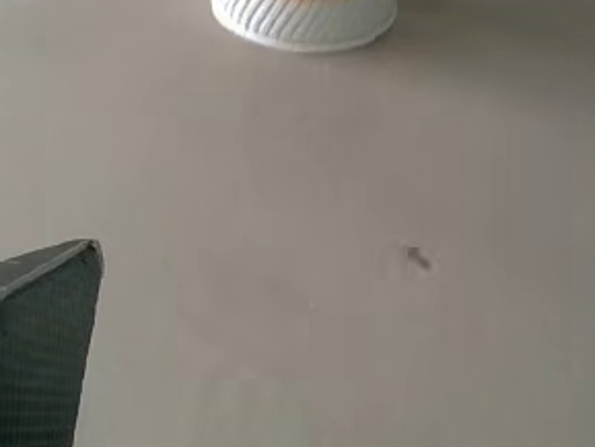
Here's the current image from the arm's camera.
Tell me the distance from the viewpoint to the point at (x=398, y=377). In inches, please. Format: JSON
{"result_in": 7.5}

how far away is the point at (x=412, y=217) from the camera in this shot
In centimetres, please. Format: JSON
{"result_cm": 23.6}

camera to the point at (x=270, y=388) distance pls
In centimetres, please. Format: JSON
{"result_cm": 18.5}

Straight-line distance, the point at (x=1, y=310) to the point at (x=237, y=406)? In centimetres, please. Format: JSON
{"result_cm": 11.2}

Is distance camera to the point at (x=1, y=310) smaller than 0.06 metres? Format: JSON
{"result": false}

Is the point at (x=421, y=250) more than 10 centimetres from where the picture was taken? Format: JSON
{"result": true}

